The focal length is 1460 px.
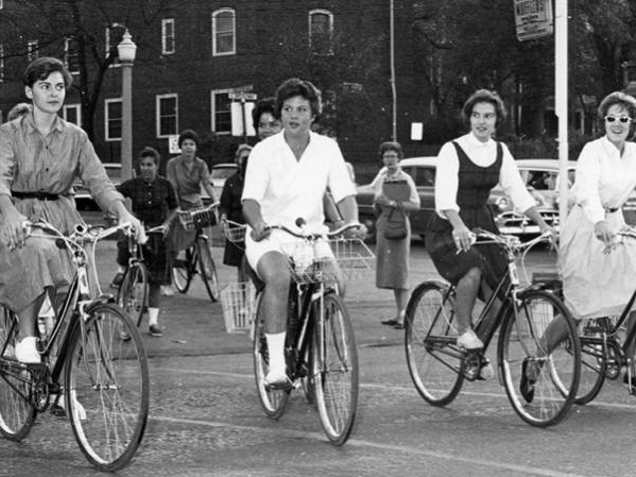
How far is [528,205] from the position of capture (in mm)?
7948

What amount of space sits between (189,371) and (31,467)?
3809mm

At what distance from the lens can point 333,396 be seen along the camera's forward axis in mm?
6763

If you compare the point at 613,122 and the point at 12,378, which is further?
the point at 613,122

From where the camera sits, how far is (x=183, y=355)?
11429 mm

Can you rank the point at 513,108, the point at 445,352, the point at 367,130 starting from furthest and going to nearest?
the point at 513,108 > the point at 367,130 > the point at 445,352

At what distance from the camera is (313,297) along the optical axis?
700 cm

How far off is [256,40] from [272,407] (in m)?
43.3

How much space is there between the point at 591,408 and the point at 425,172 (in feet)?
58.3

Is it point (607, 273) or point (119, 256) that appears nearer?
point (607, 273)

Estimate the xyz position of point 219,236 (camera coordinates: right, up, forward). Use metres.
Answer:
(-1.83, 0.04, 27.16)

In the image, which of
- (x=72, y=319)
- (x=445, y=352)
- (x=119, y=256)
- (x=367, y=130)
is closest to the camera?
(x=72, y=319)

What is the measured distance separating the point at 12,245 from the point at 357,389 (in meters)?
1.65

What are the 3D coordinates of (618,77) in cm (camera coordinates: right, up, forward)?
(1108, 595, 5352)

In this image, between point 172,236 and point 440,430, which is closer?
point 440,430

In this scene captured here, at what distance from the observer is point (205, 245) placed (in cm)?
1502

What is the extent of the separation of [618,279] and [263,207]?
2056 mm

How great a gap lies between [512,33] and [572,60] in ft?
7.82

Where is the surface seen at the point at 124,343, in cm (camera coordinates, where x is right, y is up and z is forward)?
(-79, -43, 599)

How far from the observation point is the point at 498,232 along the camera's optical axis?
8277 mm

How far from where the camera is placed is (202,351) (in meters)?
11.7

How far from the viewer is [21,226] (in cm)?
651

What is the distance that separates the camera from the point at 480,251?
7960 mm
